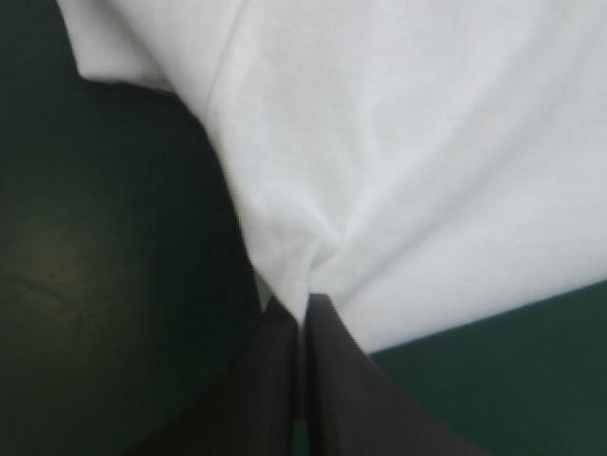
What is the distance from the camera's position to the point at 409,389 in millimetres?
171

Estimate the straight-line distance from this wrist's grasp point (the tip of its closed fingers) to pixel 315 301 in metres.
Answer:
0.01

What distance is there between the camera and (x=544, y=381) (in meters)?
0.18

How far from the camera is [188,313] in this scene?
160 millimetres

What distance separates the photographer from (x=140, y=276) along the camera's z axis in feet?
0.51

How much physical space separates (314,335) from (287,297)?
0.02 m

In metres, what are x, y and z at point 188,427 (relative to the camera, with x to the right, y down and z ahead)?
(-0.015, 0.030, 0.064)

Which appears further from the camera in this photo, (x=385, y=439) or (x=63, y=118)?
(x=63, y=118)

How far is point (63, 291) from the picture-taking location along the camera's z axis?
154 mm

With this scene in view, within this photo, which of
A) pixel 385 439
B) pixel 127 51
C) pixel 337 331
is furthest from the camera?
pixel 127 51

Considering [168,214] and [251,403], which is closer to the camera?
[251,403]

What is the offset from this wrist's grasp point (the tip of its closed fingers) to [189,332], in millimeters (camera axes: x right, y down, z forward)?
(-39, 12, 39)

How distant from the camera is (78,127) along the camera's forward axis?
0.490 feet

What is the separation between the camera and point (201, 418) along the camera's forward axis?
67 mm

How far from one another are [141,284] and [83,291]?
0.060 ft

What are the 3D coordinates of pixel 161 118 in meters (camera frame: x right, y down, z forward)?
(-0.044, -0.028, 0.152)

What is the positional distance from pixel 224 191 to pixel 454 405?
0.377 feet

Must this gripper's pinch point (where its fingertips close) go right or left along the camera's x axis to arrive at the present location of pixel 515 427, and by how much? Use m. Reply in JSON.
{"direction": "right", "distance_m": 0.079}

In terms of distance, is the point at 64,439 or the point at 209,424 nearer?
the point at 209,424

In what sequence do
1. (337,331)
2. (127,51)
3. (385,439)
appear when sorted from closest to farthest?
(385,439)
(337,331)
(127,51)

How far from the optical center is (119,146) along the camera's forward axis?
15.2 centimetres

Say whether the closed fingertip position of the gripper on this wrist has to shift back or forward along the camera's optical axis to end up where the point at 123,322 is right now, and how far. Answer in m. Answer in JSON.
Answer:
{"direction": "forward", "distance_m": 0.037}

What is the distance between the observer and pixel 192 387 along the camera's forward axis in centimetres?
16.1

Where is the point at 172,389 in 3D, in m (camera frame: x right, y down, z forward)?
(-0.043, 0.063, 0.161)

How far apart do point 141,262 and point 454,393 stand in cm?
12.2

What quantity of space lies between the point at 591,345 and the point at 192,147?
0.16m
